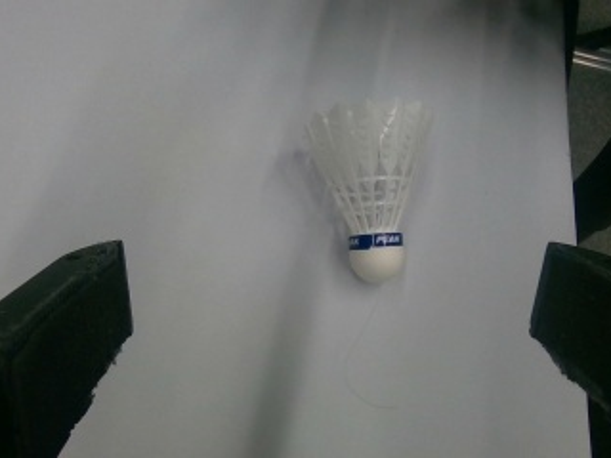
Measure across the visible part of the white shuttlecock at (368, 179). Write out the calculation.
Actual size ≈ 8.0 cm
Edge pixels: (368, 102), (368, 281)
Size in pixels = 281 − 102 = 179 px
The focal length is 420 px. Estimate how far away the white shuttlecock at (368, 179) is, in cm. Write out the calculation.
Distance = focal length × actual size ÷ size in pixels = 420 × 8.0 ÷ 179 = 18.8 cm
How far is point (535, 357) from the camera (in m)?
0.200
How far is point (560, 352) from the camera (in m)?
0.082
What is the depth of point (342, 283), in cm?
20.5
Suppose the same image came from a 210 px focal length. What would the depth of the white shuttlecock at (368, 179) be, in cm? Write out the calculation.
Distance = focal length × actual size ÷ size in pixels = 210 × 8.0 ÷ 179 = 9.4 cm
